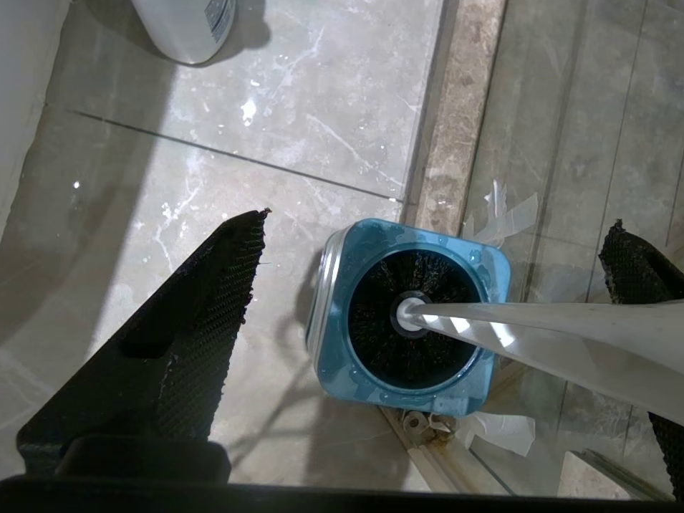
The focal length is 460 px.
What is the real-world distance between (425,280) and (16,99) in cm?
33.8

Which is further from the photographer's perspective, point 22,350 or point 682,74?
point 682,74

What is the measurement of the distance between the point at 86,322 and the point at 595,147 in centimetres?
49.8

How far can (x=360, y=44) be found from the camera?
434mm

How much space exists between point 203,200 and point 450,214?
0.706 feet

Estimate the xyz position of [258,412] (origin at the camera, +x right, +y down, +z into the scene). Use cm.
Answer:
(-7.4, 14.0, 42.4)

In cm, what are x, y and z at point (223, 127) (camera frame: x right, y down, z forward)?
(-10.3, -11.3, 41.8)

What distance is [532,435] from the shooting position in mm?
240

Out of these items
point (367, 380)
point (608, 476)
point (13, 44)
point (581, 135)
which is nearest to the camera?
point (608, 476)

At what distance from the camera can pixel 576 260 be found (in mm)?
440

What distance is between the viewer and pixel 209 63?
0.417m

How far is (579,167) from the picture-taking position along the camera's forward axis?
44.1 centimetres

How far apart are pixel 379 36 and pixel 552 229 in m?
0.250

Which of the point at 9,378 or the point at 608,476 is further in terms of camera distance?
the point at 9,378

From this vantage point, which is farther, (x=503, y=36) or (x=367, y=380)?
(x=503, y=36)

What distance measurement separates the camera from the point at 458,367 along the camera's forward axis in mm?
262

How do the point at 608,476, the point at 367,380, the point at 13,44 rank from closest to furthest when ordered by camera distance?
the point at 608,476 < the point at 367,380 < the point at 13,44

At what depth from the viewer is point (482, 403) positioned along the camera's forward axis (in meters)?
0.263

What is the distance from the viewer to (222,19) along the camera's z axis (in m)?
0.380

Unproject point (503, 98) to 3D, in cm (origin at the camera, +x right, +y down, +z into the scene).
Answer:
(13.9, -13.7, 38.7)

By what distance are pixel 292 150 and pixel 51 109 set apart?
0.642 ft

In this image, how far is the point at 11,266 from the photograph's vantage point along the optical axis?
15.68 inches

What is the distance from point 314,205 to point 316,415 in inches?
7.63
